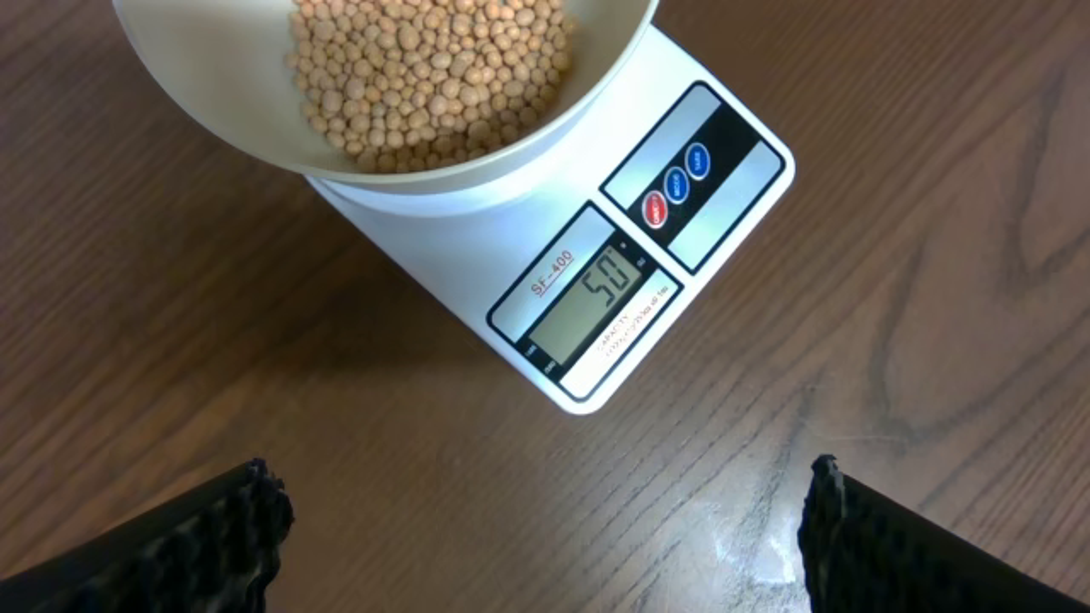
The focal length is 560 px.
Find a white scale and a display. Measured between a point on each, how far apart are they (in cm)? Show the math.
White scale: at (569, 271), depth ≈ 23.7 cm
Display: at (607, 281), depth ≈ 23.8 cm
Offset across the image ≈ 1.7 cm
Depth offset = 23.8 - 23.7 = 0.1 cm
Straight-line distance = √(offset across the image² + depth offset²) = √(1.7² + 0.1²) = 1.7 cm
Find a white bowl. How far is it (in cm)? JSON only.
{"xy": [213, 45], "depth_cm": 19.2}
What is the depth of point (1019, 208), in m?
0.261
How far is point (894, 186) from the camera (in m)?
0.261
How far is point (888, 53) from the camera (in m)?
0.268
